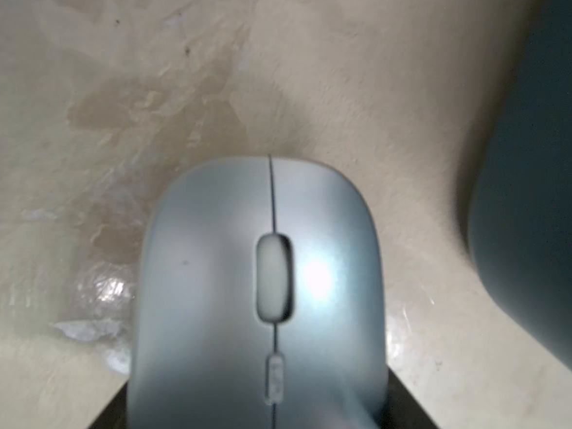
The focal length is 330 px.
Query: Between point (440, 355) and point (224, 326), which is further from where the shot was taken? Answer in a sentence.
Result: Depth comparison of point (224, 326) and point (440, 355): the farther is point (440, 355).
Query: Is the silver-grey mouse at (217, 308) further back in the scene than point (426, 155)?
Result: nope
Query: Guess how far point (264, 214) is from the lens. Answer in a sentence.
Result: From the lens, point (264, 214) is about 71 mm away.
Query: How far is point (87, 307) from where the picture was taken? Answer in a sentence.
Result: Judging by eye, point (87, 307) is 97 mm from the camera.
